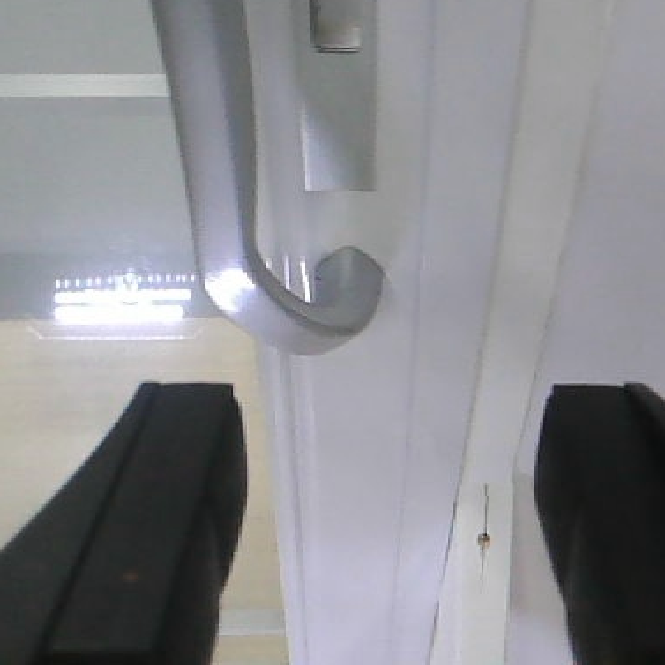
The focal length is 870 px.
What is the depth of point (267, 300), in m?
0.283
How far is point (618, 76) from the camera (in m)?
0.308
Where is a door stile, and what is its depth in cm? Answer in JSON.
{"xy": [358, 526], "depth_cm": 49.6}
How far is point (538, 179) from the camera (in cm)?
33.3
